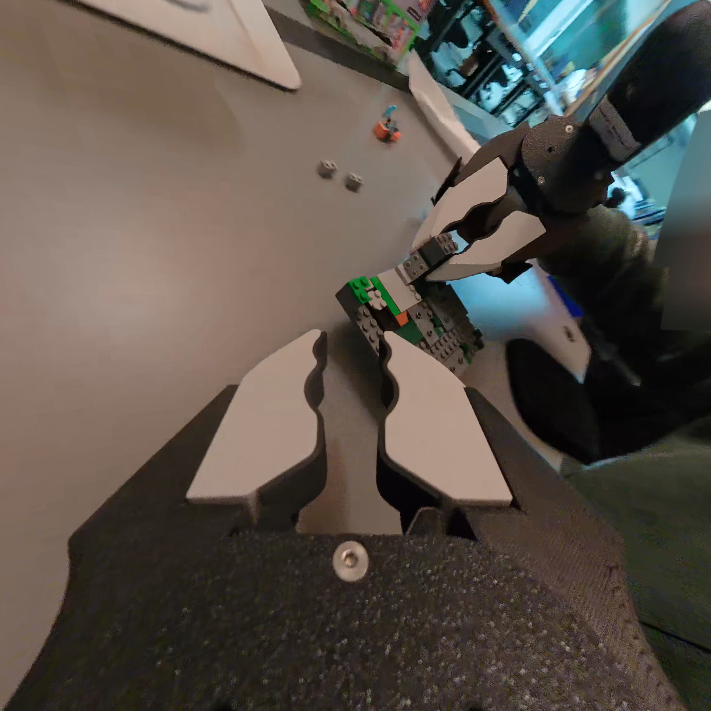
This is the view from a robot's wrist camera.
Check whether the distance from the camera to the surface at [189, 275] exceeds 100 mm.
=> yes
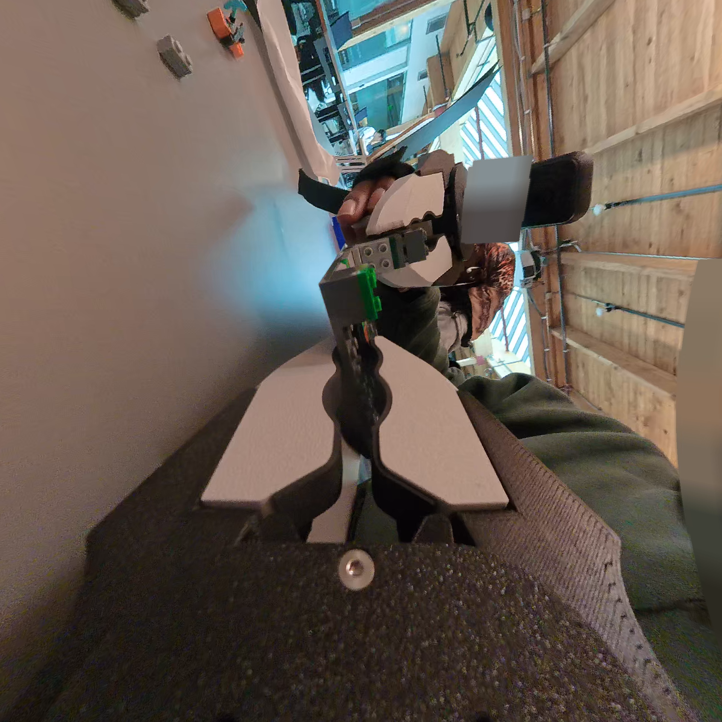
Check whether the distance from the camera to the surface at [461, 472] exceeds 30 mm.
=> yes
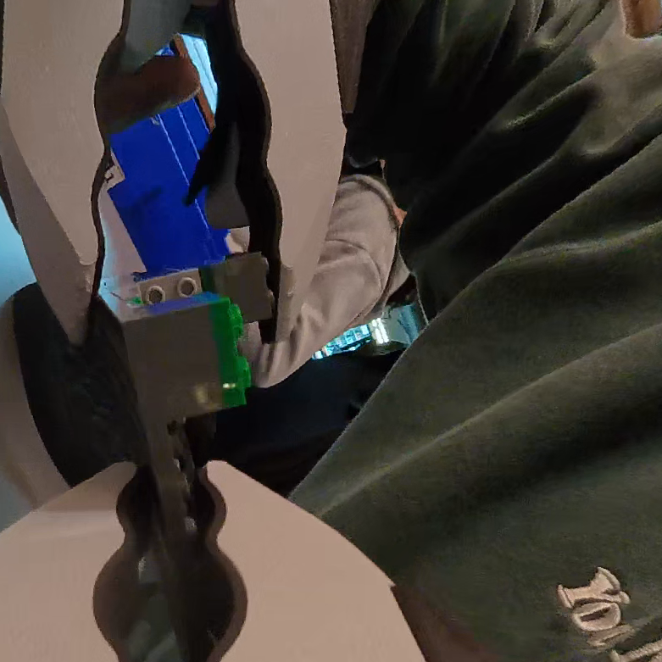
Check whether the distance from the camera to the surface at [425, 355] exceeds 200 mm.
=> yes
